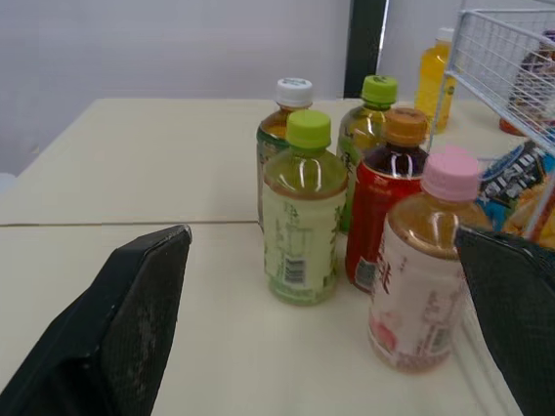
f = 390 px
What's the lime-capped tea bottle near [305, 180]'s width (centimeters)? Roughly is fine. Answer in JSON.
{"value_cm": 6}
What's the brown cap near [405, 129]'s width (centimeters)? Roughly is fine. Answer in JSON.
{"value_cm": 3}
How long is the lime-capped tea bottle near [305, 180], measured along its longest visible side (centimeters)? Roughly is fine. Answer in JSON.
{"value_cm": 16}
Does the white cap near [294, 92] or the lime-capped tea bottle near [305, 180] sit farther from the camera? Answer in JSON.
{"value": "white cap"}
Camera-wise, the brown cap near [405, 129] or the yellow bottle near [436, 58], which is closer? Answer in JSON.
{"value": "brown cap"}
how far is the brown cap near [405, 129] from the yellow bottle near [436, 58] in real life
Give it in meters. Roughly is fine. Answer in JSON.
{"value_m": 0.36}
